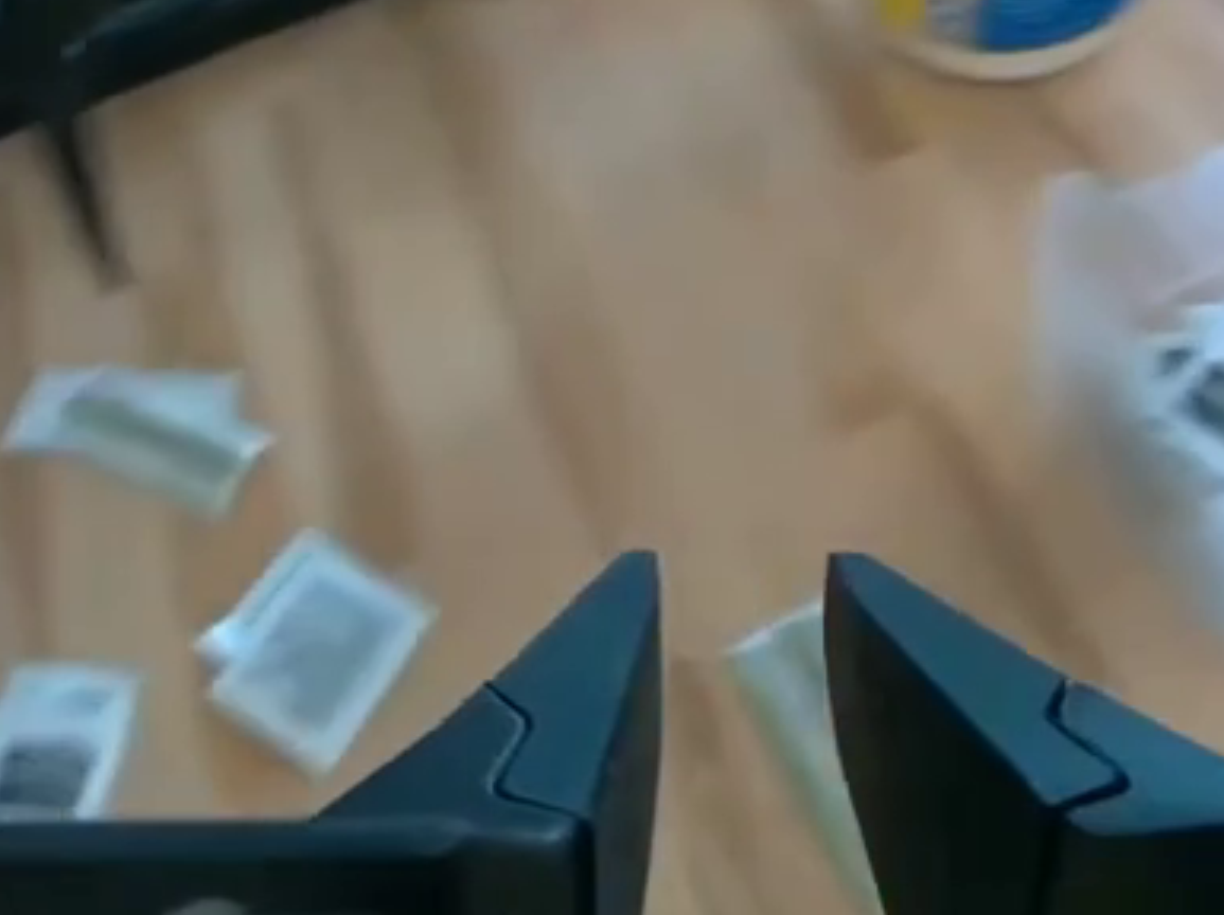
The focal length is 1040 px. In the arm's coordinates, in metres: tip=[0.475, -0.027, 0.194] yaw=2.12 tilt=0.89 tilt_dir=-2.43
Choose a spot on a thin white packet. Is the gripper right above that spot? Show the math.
Thin white packet: pixel (329, 624)
Going straight down, the gripper lands at: (849, 854)
Error right in the image ≈ -0.158 m
Error up in the image ≈ 0.071 m
Image right, in the arm's axes = (cos(yaw), sin(yaw)) = (cos(2.12), sin(2.12)) = (-0.522, 0.853)
Image up, in the arm's axes = (-sin(yaw), cos(yaw)) = (-0.853, -0.522)
Move = error right × image right + error up × image up = -0.158 × (-0.522, 0.853) + 0.071 × (-0.853, -0.522) = (0.022, -0.172) m
Target = tip + move = (0.475, -0.027) + (0.022, -0.172) = (0.497, -0.199) m
Length of the move = √(0.022² + (-0.172)²) = 0.173 m
Lined up (within 0.02 m)? 0.173 ≥ 0.02, so no
